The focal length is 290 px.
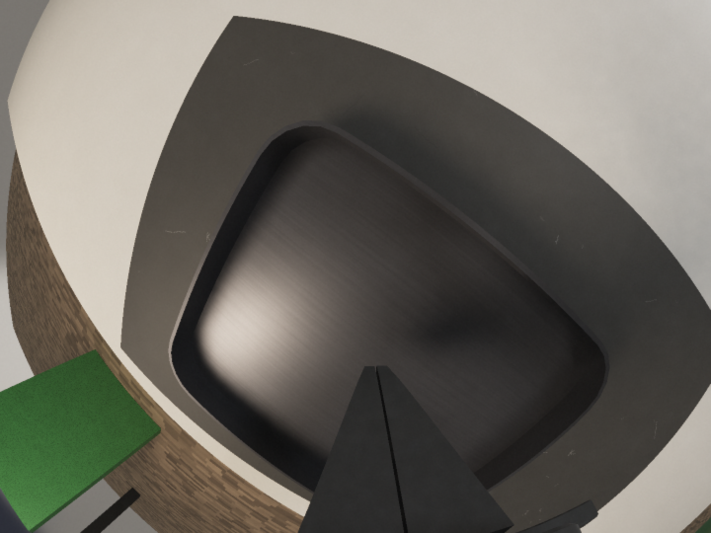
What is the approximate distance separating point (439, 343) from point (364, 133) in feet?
0.304

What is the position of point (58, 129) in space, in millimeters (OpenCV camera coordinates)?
(-331, -153, 175)

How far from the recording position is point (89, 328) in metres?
1.256

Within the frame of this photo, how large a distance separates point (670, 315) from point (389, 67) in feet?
0.617

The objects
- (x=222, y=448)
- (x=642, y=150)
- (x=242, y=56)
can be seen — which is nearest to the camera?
(x=642, y=150)

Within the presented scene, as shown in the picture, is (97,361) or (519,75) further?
(97,361)

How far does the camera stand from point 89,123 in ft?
0.513

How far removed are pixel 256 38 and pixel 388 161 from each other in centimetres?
10.9

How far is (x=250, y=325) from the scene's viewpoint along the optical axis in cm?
13.5

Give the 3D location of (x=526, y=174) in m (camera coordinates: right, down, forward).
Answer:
(0.069, -0.037, 0.099)

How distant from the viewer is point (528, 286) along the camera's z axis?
4.05 inches

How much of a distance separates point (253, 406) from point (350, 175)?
0.433 ft

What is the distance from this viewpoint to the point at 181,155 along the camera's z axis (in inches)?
5.28

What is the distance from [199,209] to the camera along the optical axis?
0.136 meters

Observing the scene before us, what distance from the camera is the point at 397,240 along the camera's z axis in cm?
11.2

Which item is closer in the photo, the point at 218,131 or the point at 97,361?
the point at 218,131

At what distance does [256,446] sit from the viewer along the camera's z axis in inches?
5.19
